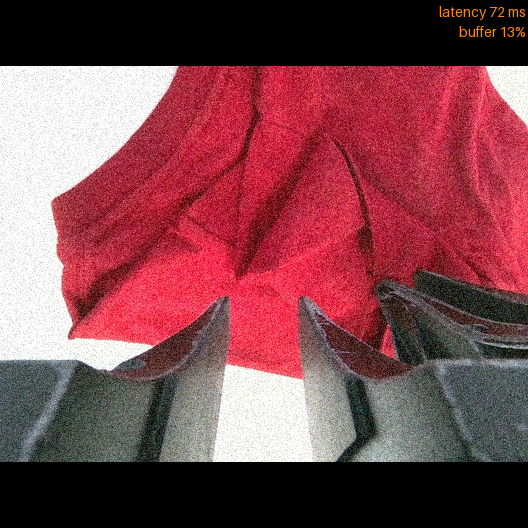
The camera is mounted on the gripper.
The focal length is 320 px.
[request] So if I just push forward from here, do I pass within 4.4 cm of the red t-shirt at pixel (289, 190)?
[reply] yes
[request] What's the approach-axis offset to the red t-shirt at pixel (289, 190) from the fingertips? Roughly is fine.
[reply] 6 cm
